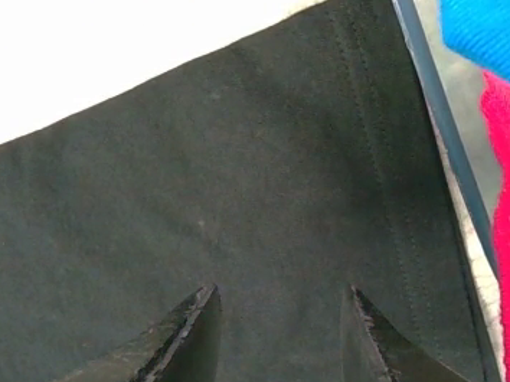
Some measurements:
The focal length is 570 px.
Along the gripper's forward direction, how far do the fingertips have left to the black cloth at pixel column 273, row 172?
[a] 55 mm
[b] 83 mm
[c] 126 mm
a
